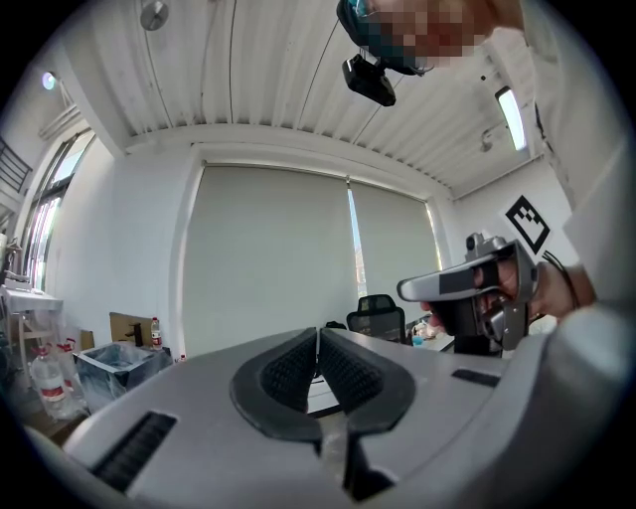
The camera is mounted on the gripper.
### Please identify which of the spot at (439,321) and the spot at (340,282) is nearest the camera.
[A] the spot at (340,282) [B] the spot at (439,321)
B

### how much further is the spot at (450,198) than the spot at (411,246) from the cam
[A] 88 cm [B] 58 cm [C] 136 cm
B

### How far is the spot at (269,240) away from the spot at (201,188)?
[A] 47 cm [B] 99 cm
B

